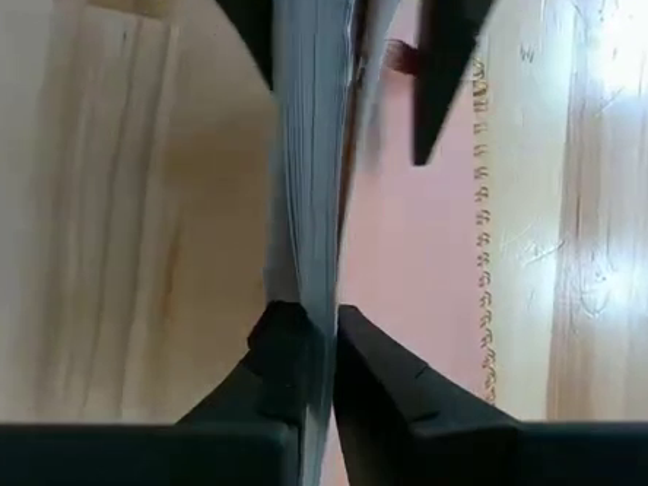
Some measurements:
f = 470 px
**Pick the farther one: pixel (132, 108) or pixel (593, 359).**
pixel (593, 359)

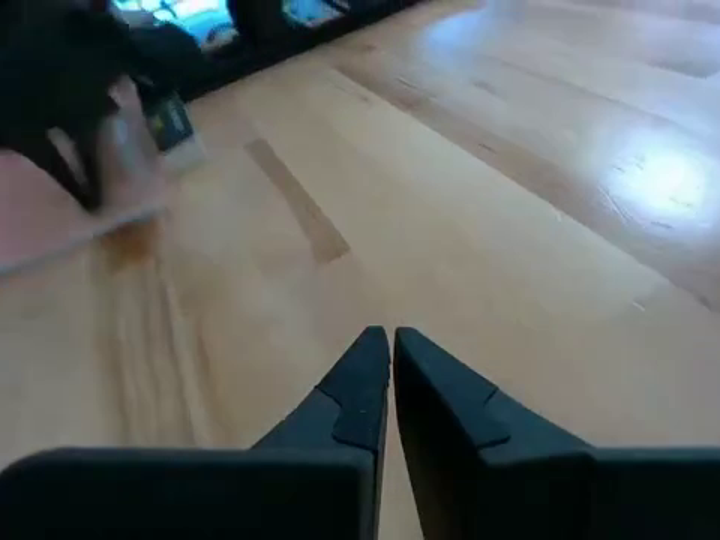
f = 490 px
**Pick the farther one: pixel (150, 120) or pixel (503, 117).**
pixel (150, 120)

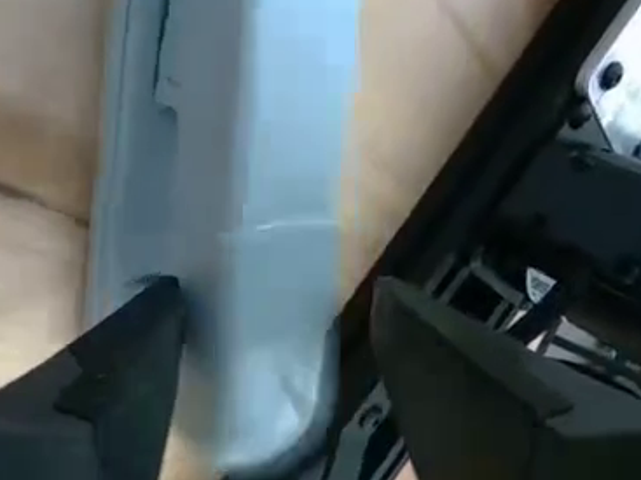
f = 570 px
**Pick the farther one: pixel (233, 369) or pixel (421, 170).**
pixel (421, 170)

